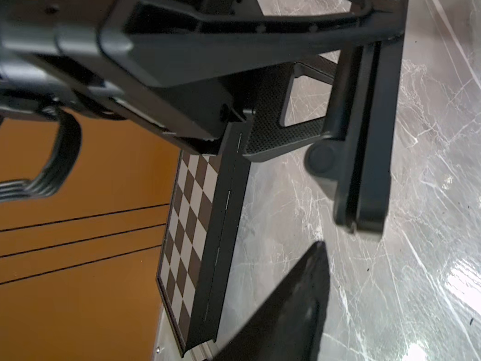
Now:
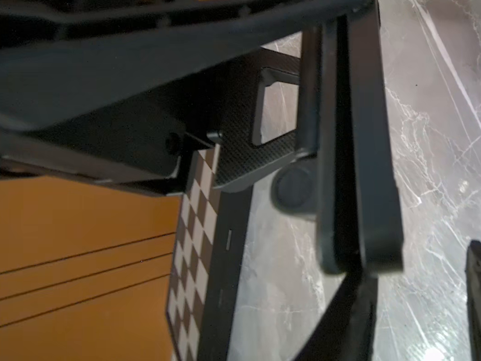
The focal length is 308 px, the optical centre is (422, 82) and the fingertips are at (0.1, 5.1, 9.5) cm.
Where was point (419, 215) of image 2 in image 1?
[415, 153]
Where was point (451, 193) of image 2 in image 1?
[444, 130]
